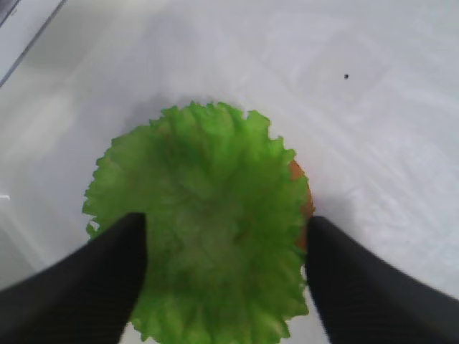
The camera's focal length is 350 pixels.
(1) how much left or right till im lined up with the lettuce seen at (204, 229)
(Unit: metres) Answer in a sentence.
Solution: Lining my fingers up with the lettuce seen at (204, 229) takes a sideways move of 0.010m to the left.
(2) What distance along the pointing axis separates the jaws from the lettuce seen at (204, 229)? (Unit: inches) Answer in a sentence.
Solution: The approach depth from the fingertips to the lettuce seen at (204, 229) is about 0.6in.
